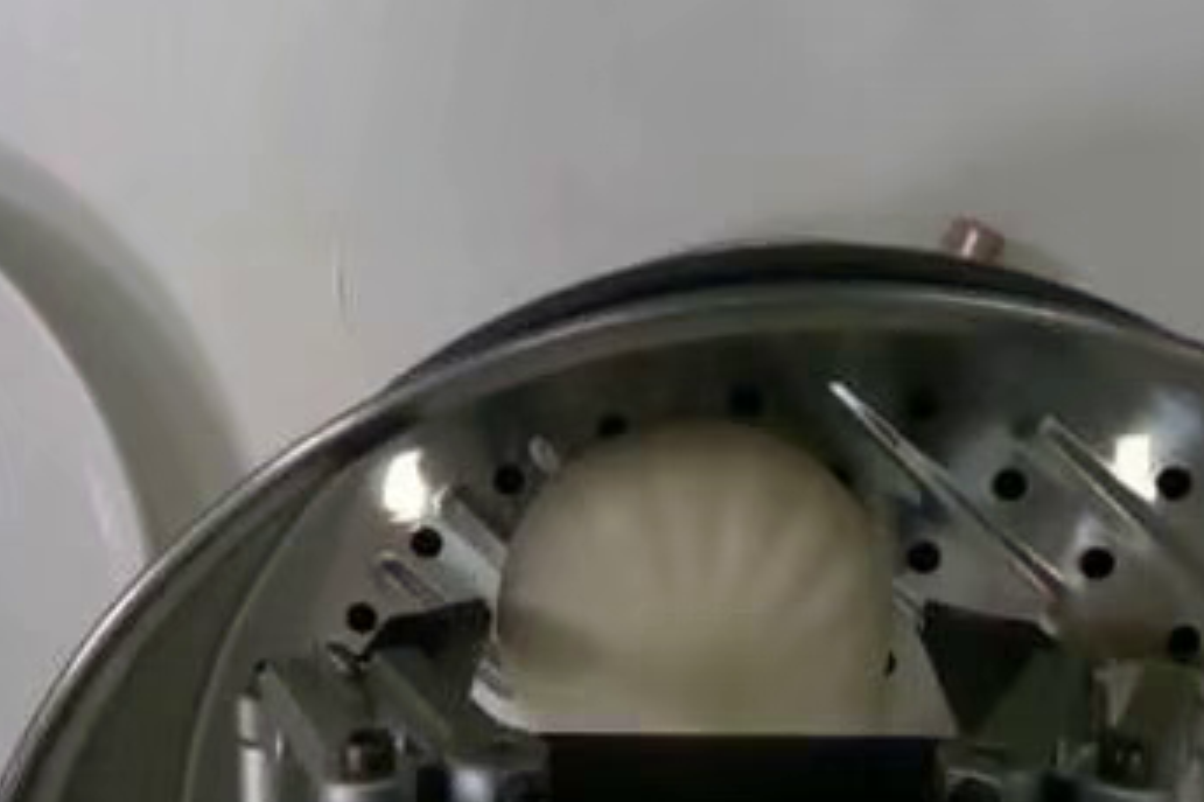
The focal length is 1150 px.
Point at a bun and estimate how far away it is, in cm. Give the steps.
Pixel: (687, 572)
Edges: (505, 577), (890, 577)
Apparent span = 890 - 505 = 385 px
Physical span ~ 7.9 cm
Distance from the camera = focal length * physical span / apparent span = 1150 * 7.9 / 385 = 23.6 cm
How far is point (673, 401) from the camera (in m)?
0.231
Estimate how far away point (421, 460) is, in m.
0.238
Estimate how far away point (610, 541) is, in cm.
23.0
